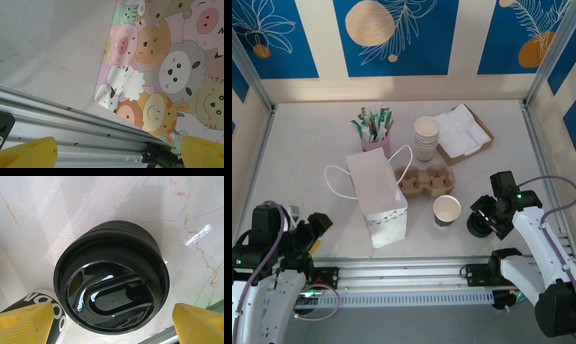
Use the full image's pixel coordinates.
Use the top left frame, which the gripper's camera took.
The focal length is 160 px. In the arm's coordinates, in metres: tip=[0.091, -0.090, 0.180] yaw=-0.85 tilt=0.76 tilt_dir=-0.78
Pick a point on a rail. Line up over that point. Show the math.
Rail: pixel (68, 121)
Spot straight below the gripper: (30, 76)
Offset right in the picture ≈ 0.042 m
Offset up in the picture ≈ -0.097 m
Picture right, in the arm's axes = (cos(yaw), sin(yaw)) = (cos(-0.85), sin(-0.85)) = (0.660, -0.751)
Picture up, in the arm's axes = (-sin(yaw), cos(yaw)) = (0.751, 0.660)
Move = offset right × picture right + offset up × picture up = 0.042 × (0.660, -0.751) + (-0.097) × (0.751, 0.660) = (-0.045, -0.096) m
Goal = tip + move = (0.091, -0.090) + (-0.045, -0.096) = (0.046, -0.186) m
Distance to move = √((-0.045)² + (-0.096)²) = 0.106 m
Lined up already (within 0.02 m)? 0.106 ≥ 0.02, so no
